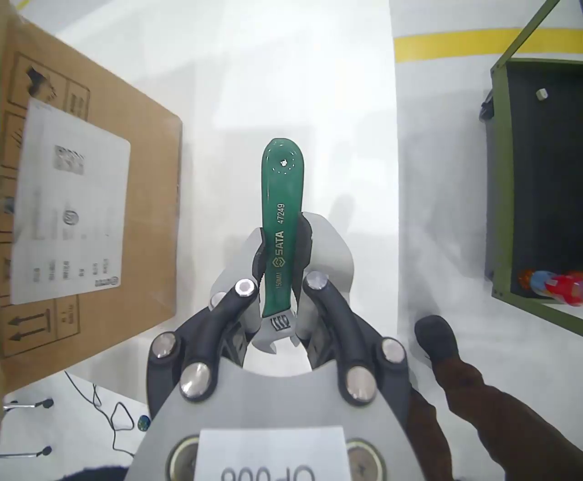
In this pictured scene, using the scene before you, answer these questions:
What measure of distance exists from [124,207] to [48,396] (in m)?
2.09

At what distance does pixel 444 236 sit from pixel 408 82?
1.830ft

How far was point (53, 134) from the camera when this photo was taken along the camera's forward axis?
5.42 inches

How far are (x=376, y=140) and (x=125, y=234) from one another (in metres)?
0.24

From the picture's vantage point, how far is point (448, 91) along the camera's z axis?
2.266 feet

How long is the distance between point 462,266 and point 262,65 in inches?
32.81

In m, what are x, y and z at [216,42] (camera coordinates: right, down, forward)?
(-0.071, -0.220, 0.237)

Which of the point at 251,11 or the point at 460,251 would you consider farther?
the point at 460,251

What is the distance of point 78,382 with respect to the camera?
3.957 ft

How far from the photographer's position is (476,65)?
660mm

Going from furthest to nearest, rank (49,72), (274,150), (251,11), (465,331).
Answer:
1. (465,331)
2. (251,11)
3. (49,72)
4. (274,150)

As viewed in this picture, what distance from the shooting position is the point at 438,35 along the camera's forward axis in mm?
690

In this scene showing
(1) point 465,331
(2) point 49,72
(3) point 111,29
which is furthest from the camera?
(1) point 465,331

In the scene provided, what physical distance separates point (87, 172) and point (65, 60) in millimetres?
77

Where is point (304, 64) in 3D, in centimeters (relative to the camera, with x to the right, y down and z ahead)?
(2.5, -16.9, 20.9)

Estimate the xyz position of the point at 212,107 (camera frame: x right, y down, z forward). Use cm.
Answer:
(-7.5, -14.3, 24.1)

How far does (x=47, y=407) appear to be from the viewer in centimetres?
130.5

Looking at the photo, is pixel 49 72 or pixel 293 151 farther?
pixel 49 72

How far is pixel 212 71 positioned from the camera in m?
0.24

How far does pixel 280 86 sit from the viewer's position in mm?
217

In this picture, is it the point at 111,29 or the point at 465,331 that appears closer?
the point at 111,29

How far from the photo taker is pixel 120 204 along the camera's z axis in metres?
0.19

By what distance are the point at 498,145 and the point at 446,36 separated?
46.3 cm
